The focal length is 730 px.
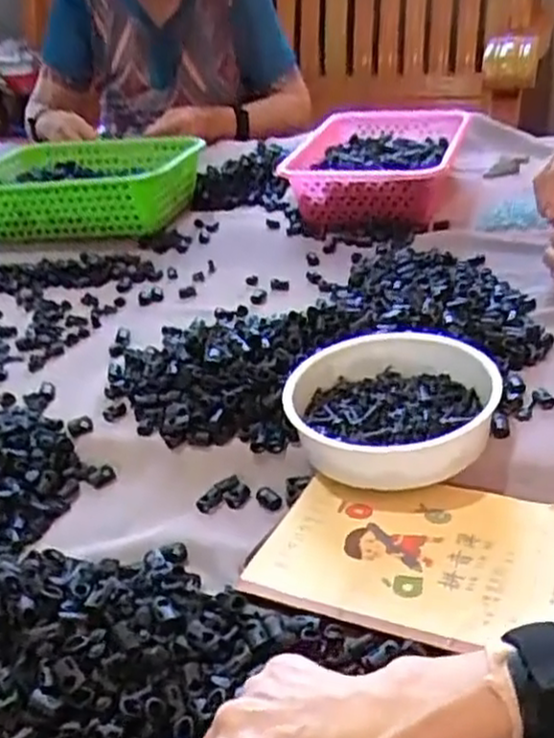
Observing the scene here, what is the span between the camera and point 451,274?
77.9cm

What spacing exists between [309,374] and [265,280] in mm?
271

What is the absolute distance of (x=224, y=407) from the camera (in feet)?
1.991

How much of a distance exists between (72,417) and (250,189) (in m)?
0.577

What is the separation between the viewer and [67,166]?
115.7cm

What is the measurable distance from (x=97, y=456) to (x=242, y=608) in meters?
0.235

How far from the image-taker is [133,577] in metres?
0.482

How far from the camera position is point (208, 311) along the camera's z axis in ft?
2.672

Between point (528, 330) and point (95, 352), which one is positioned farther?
point (95, 352)

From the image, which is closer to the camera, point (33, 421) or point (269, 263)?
point (33, 421)

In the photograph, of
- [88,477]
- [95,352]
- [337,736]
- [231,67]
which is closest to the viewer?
[337,736]

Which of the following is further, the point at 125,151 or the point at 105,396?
the point at 125,151

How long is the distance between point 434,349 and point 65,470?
32.0 cm

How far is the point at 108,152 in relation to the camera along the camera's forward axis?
1.177 meters

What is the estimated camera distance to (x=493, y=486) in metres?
0.521

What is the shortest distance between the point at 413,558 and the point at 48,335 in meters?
0.496

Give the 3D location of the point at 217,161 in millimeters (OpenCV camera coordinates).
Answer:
(-84, -305, 1183)

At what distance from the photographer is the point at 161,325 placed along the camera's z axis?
79.3 cm

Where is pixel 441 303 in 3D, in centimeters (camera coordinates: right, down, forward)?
(15.8, -6.2, 70.3)

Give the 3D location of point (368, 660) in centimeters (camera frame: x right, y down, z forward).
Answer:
(5.2, 16.7, 39.7)

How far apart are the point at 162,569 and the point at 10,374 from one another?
0.344 m

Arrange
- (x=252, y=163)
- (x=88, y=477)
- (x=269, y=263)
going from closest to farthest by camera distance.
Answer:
(x=88, y=477) → (x=269, y=263) → (x=252, y=163)

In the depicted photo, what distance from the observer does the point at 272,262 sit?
0.898 metres
